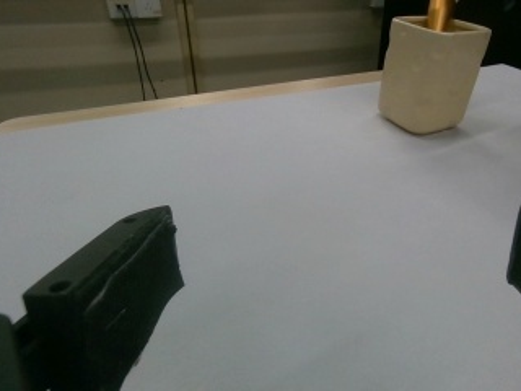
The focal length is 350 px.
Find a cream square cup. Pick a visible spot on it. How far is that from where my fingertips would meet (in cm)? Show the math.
Where the fingertips would meet: at (338, 219), depth: about 11.4 cm
Cream square cup: at (433, 59), depth: about 34.1 cm
Forward = object depth - fingertip depth = 34.1 - 11.4 = 22.7 cm
Right of the fingertips: about 11.2 cm
Down from the fingertips: about -14.0 cm
Total distance = sqrt(forward^2 + right^2 + down^2) = sqrt(22.7^2 + 11.2^2 + (-14.0)^2) = 28.9 cm
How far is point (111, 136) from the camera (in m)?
0.35
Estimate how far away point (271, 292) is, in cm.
21.1
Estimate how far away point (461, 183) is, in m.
0.32
